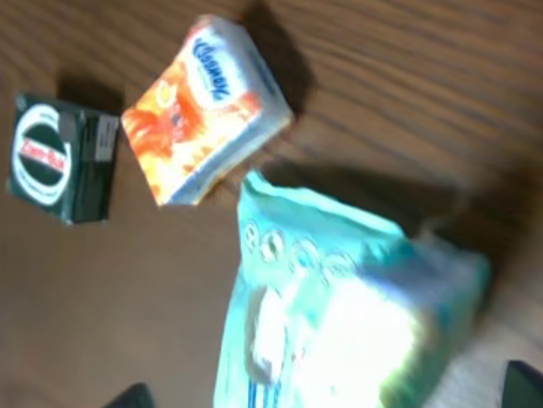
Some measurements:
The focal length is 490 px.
<question>Need to know how long the orange packet @ (212,110) is before moving on.</question>
<answer>7.5 centimeters</answer>
<question>If I'm looking through this camera, how far away is the pale green packet @ (345,289)?</question>
<answer>13.4 centimeters</answer>
<question>Does the orange packet @ (212,110) have a width larger than 3.3 centimeters? Write 1 for yes and 0 for no.</question>
<answer>1</answer>
<question>What's the length of the vector from the orange packet @ (212,110) to the pale green packet @ (345,289)?</question>
<answer>10.4 centimeters</answer>
<question>please estimate depth for the orange packet @ (212,110)</question>
<answer>19.8 centimeters</answer>
